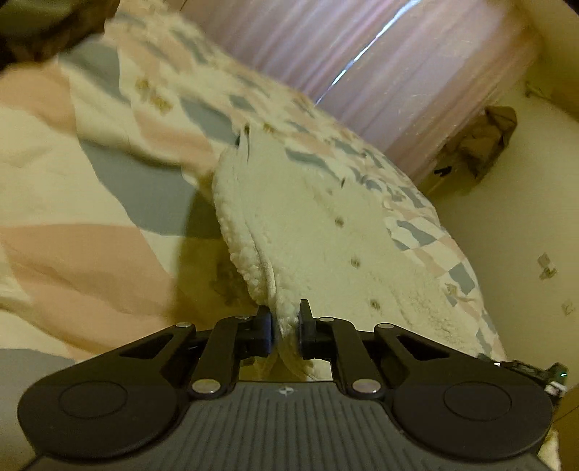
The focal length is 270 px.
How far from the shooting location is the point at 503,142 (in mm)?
1543

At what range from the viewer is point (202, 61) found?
66.1cm

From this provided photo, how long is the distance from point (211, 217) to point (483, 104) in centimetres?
245.8

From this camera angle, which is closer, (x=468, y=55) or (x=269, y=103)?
(x=269, y=103)

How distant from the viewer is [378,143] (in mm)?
1959

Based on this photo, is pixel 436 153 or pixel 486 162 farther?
pixel 436 153

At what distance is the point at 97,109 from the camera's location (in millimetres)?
226

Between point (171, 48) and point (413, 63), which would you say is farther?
point (413, 63)

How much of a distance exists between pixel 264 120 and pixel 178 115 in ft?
1.099

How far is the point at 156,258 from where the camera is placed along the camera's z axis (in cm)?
21.0

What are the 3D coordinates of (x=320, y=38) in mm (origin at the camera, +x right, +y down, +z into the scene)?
(207, -1355, 1392)

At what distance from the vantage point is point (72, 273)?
0.154 metres

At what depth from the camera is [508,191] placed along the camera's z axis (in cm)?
162.9

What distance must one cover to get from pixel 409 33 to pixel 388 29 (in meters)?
0.164

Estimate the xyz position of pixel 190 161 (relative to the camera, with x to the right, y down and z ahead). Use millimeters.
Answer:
(-128, -112, 329)

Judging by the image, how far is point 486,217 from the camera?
69.82 inches

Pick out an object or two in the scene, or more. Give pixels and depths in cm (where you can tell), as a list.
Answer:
- cream fleece [304,217]
- quilt [109,174]: 22.0 cm

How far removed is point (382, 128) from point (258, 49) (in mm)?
1082
